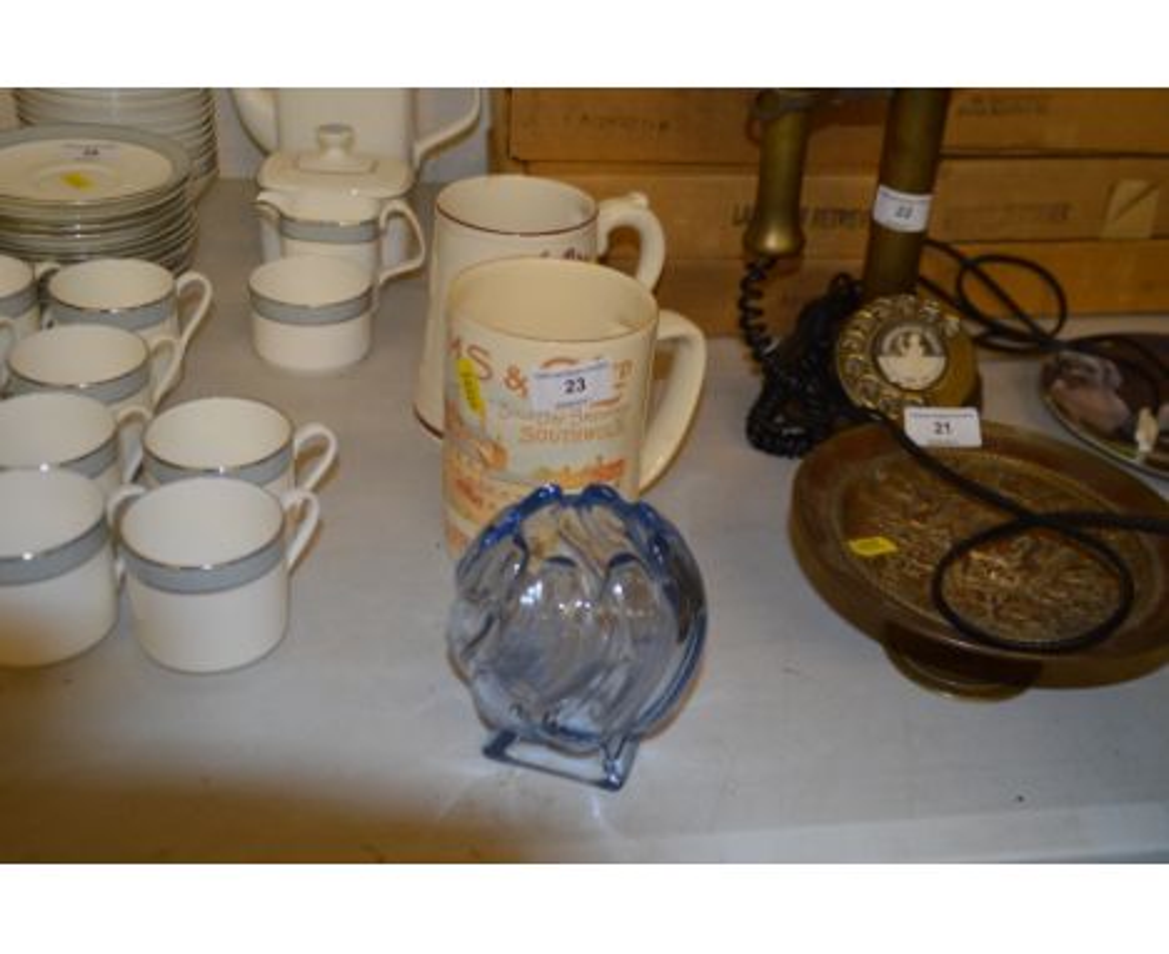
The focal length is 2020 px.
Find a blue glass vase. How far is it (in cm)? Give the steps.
Location: (578, 630)
Opposite edges: (563, 775), (593, 485)
Size in pixels = sqrt((593 - 563)^2 + (775 - 485)^2) = 292 px
Real size: about 12.0 cm
Distance from the camera = focal length * real size / size in pixels = 2020 * 12.0 / 292 = 83.0 cm
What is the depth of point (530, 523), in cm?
83.6
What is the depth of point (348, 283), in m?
1.110
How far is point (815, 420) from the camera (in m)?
1.050
